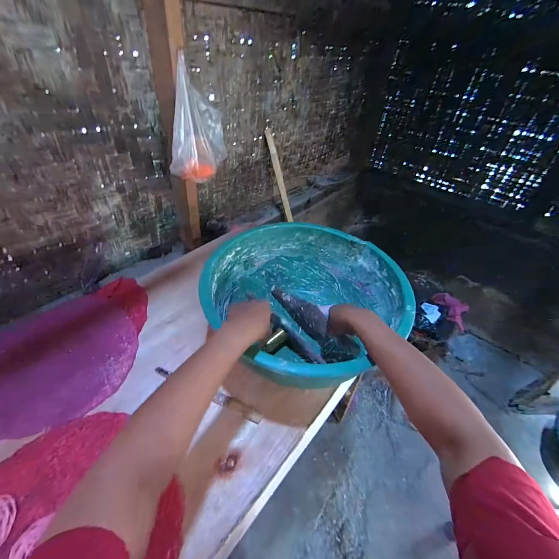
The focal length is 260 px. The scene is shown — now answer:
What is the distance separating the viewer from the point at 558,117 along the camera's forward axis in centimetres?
127.6

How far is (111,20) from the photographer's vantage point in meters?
0.61

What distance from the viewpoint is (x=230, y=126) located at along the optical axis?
99.0 cm

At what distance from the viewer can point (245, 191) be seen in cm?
124.7

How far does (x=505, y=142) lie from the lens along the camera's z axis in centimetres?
145.6

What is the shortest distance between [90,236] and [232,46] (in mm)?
767

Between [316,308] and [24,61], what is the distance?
0.82m

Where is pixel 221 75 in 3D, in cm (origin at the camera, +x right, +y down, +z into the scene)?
(-19.0, -67.1, 87.1)

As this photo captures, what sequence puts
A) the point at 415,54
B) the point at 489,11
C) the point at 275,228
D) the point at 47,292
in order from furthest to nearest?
the point at 415,54
the point at 489,11
the point at 47,292
the point at 275,228

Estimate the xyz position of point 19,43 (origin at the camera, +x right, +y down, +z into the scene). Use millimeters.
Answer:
(-518, -470, 528)

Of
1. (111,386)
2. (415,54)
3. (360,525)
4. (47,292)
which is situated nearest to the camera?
(111,386)

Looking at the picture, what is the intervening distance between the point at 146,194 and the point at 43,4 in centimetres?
45.9

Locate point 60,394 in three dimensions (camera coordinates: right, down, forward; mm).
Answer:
(-452, 239, 547)

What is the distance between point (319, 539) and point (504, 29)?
2516mm

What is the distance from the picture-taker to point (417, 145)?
67.82 inches

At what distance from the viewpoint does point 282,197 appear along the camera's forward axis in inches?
50.69

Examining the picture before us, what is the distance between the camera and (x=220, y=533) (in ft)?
1.41

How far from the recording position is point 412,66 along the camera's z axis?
1540 millimetres

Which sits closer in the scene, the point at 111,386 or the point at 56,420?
the point at 56,420

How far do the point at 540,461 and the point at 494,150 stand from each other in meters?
1.70

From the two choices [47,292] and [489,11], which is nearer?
[47,292]

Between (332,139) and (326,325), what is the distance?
4.400 feet
